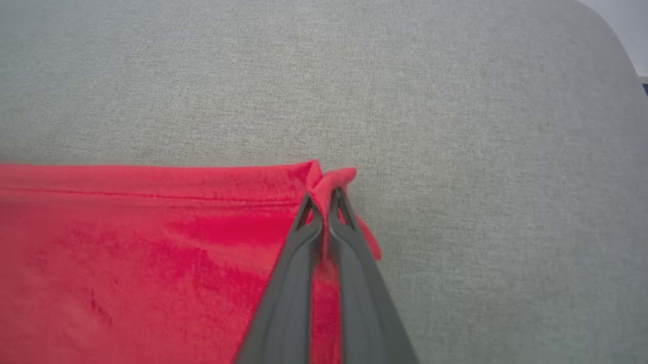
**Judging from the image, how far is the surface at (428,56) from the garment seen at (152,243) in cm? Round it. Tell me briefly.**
Estimated: 26 cm.

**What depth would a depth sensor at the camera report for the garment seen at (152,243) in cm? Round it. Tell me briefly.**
Depth: 17 cm.

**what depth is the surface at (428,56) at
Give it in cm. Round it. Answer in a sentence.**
Its depth is about 21 cm.

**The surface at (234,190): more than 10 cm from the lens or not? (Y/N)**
Y

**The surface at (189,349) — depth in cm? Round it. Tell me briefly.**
About 15 cm from the camera.

